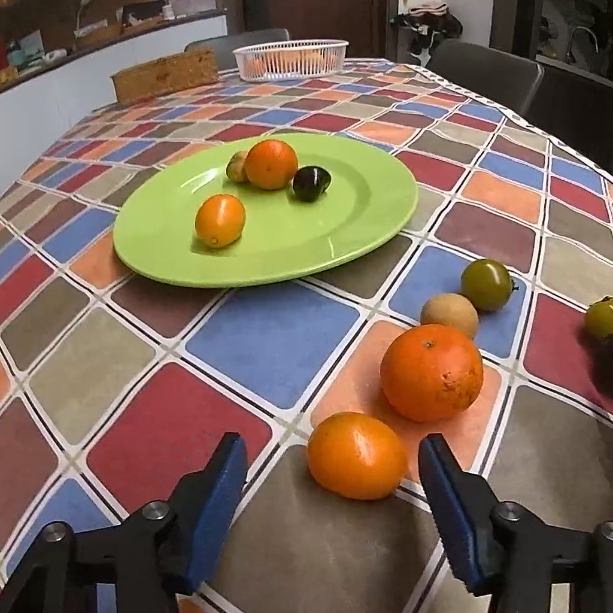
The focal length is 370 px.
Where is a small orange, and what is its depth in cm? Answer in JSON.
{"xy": [357, 455], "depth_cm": 11.4}
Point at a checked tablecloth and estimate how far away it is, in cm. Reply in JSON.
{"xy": [277, 346], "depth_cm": 17.4}
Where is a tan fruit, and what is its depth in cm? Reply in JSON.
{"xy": [449, 315], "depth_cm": 15.5}
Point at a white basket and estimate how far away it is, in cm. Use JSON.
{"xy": [289, 59], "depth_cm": 58.3}
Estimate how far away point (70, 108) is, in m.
1.214
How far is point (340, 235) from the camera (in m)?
0.207
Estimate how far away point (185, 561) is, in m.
0.063
